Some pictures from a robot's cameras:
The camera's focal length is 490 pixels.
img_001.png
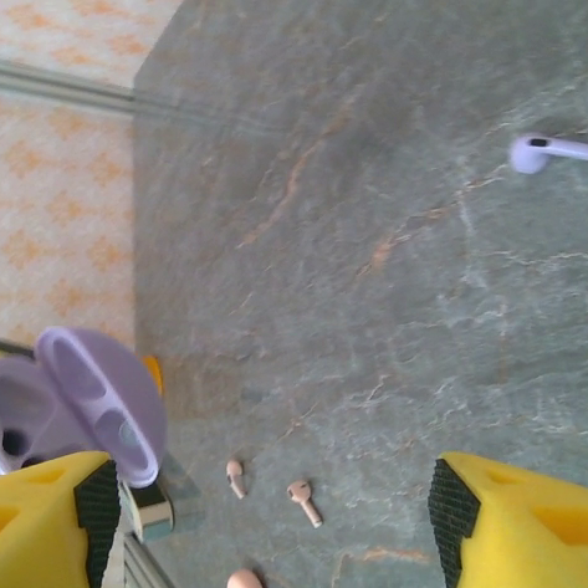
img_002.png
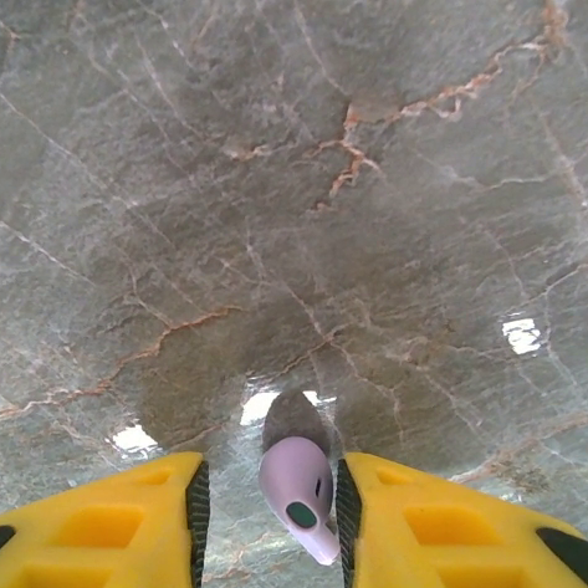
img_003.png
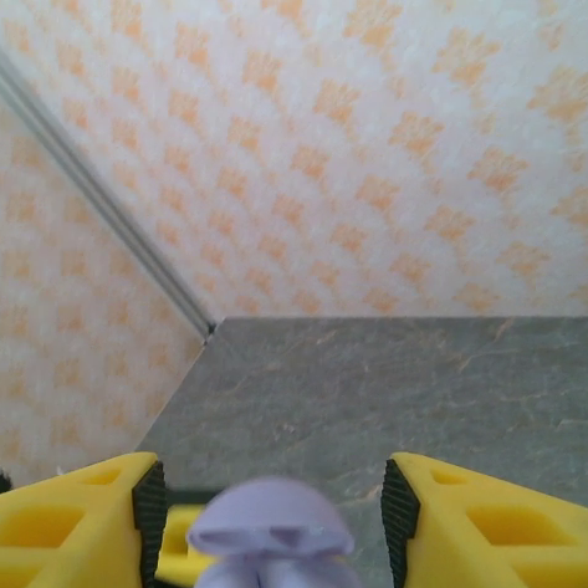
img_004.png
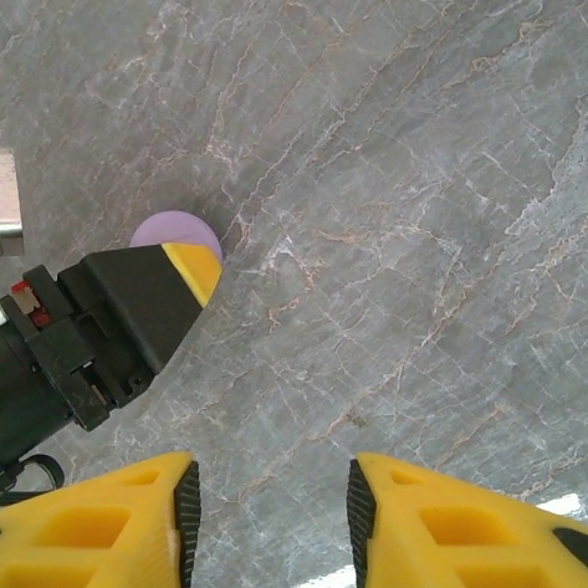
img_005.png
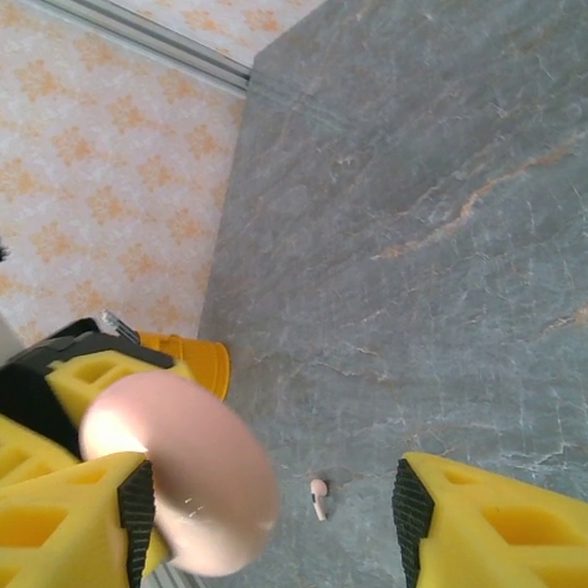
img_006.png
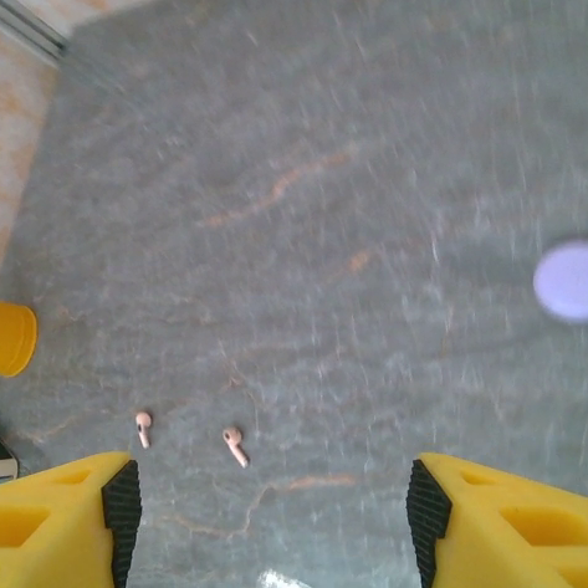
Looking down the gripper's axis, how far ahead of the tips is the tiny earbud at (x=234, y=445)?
24.2 cm

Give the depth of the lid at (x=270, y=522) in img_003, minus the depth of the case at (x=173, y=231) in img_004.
-14.7 cm

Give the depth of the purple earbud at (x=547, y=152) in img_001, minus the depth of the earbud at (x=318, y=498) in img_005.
-21.5 cm

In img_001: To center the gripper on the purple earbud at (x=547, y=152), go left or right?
Right

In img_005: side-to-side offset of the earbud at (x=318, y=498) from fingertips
3.9 cm right

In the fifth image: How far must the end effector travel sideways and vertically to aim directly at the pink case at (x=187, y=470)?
1.7 cm left, 0.1 cm up

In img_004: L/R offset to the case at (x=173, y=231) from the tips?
5.6 cm left

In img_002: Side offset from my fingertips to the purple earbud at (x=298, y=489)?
0.4 cm right

